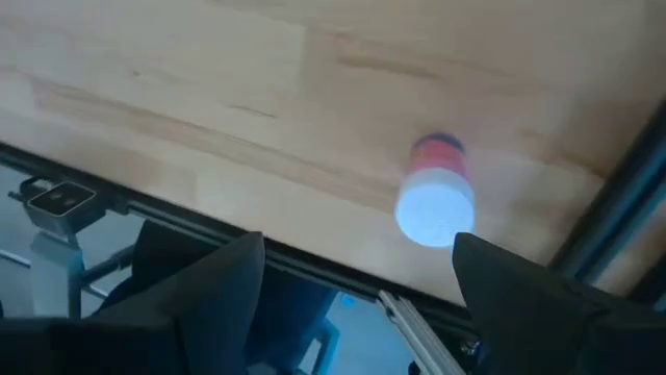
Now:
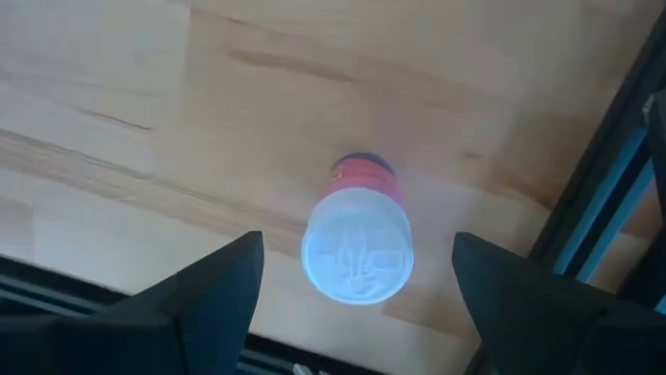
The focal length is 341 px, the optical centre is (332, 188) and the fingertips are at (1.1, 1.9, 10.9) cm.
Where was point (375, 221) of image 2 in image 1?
[446, 193]
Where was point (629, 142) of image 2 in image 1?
out of view
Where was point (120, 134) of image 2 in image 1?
[254, 121]
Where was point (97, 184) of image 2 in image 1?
[240, 157]
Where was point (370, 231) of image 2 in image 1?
[443, 200]
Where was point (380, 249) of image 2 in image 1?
[450, 213]
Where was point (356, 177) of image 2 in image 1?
[434, 158]
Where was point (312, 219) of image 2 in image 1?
[402, 188]
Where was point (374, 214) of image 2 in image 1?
[446, 188]
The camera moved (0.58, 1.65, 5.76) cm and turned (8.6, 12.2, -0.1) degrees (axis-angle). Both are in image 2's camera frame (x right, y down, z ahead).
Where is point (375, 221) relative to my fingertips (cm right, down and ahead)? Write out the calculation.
Match in image 1: (446, 193)
Lens distortion: small
Without the rotation = (446, 193) rotated by (-8.6, -12.2, 0.1) degrees = (370, 244)
Disparity in y = 244 − 221 = 23 px
Pixels from centre = 244 − 188 = 56 px
Depth = (focal length × move down − pixels from centre × move ahead) / disparity = (341 × 1.65 − 56 × 5.76) / 23 = (562.65 − 322.56) / 23 = 240.09 / 23 = 10.4 cm
Right of the camera = (x − centre x) × depth / focal length = (375 − 332) × 10.4 / 341 = 1.3 cm
Down from the camera = (y − centre y) × depth / focal length = (221 − 188) × 10.4 / 341 = 1.0 cm
From the fingertips = (right, down, depth) − fingertips = (1.3, 1.0, 10.4) − (1.1, 1.9, 10.9) = (0.2, -0.9, -0.5) cm
Between the fingers? yes
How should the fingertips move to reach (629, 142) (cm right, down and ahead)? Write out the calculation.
Match in image 1: out of view, so can't triangulate
Depth by eye ≈ 14.1 cm
Right of the camera ≈ 12.4 cm
Down from the camera ≈ -2.0 cm
From the fingertips = (right, down, depth) − fingertips = (12.4, -2.0, 14.1) − (1.1, 1.9, 10.9) = (11.3, -3.9, 3.2) cm
Between the fingers? no
